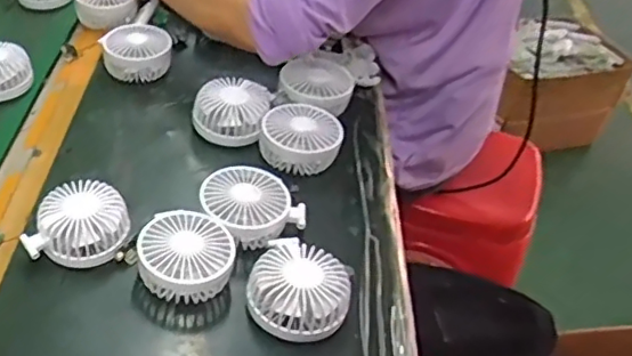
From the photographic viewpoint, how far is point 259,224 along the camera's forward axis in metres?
0.605

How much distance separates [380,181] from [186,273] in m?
0.280

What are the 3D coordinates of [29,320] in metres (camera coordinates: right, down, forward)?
(-0.253, 0.126, 0.519)

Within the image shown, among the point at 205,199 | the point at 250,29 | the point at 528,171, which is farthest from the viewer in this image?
the point at 528,171

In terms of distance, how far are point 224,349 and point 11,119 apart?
1.362 feet

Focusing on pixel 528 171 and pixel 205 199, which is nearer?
pixel 205 199

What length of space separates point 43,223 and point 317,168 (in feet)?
1.030

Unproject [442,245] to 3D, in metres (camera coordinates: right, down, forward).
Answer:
(0.193, 0.114, 1.115)

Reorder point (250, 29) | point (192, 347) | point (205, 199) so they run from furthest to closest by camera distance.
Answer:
1. point (250, 29)
2. point (205, 199)
3. point (192, 347)

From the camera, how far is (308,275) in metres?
0.563

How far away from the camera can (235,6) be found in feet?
2.473

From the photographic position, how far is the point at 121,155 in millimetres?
685

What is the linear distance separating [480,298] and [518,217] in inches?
11.11

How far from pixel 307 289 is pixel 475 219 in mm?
598

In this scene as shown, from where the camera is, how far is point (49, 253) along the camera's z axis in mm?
563

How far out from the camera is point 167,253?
21.80 inches

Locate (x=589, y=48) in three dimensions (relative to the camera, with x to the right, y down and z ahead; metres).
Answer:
(0.708, -0.341, 2.031)

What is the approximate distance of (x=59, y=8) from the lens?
92.4cm

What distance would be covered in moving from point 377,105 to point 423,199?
280 millimetres

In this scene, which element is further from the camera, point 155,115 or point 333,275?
point 155,115

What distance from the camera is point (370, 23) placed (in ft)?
2.979

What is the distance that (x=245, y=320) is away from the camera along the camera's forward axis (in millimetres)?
571

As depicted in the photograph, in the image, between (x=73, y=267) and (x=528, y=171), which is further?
(x=528, y=171)
